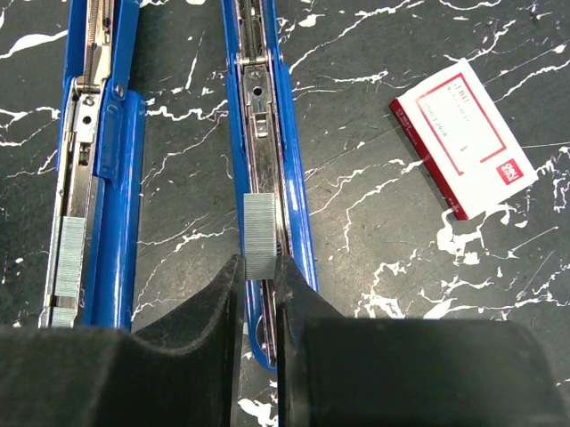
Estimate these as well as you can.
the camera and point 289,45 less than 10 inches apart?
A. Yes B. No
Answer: A
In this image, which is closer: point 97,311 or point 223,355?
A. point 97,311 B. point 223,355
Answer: B
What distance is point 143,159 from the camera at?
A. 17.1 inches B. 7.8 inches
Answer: B
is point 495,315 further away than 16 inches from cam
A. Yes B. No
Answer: B
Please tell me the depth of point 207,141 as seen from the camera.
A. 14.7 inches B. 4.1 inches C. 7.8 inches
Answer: C
